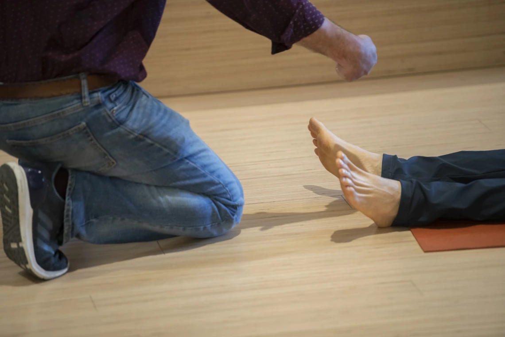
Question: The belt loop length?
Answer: About 0.06 metres.

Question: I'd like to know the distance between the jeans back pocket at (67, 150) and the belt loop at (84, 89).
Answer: About 0.13 metres.

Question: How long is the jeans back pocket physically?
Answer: About 0.21 metres.

